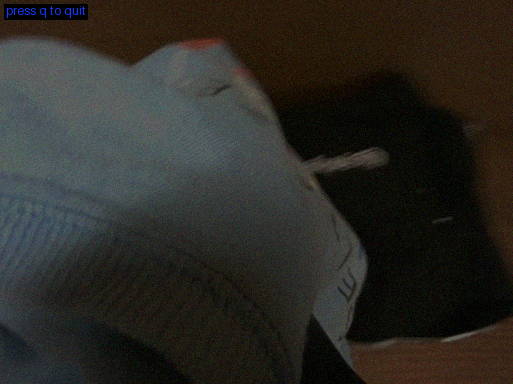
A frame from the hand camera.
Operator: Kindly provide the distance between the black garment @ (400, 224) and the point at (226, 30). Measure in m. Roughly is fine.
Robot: I'd say 0.25m.
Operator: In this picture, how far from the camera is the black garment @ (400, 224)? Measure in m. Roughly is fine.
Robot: Looks like 0.30m.
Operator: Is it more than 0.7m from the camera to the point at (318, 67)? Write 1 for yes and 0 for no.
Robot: 0
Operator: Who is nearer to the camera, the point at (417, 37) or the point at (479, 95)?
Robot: The point at (417, 37) is closest.
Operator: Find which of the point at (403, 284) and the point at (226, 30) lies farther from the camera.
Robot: The point at (226, 30), I'd say.
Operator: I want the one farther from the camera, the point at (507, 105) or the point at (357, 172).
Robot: The point at (507, 105) sits farther back.
